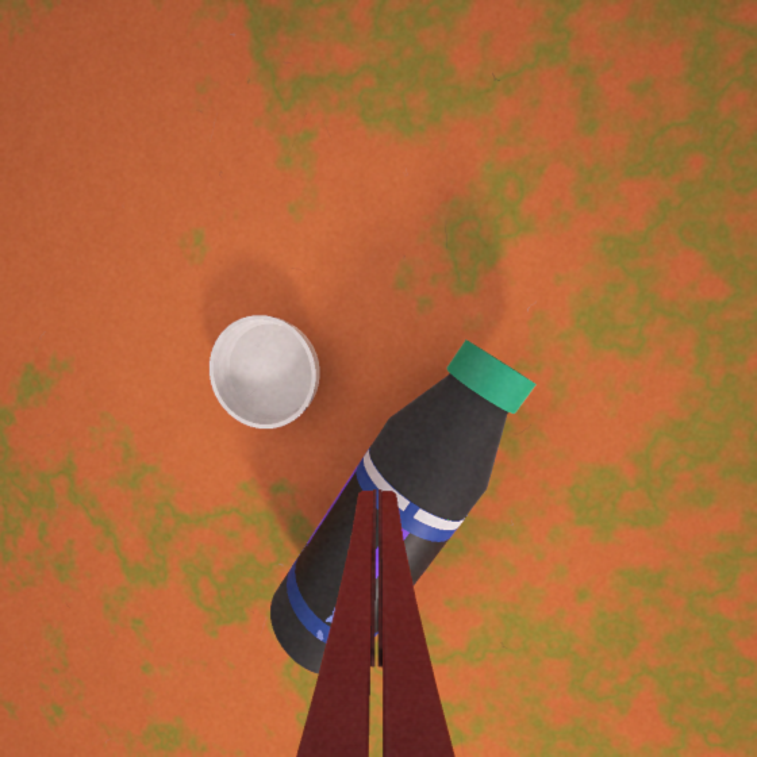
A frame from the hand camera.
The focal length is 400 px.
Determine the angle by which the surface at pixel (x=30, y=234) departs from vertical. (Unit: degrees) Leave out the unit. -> 90
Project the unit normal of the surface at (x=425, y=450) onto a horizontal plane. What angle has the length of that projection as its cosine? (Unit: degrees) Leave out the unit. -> 64
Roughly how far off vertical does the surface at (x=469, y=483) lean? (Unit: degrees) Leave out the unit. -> 51
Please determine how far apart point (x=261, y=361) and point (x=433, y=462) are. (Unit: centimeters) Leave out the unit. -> 9.6
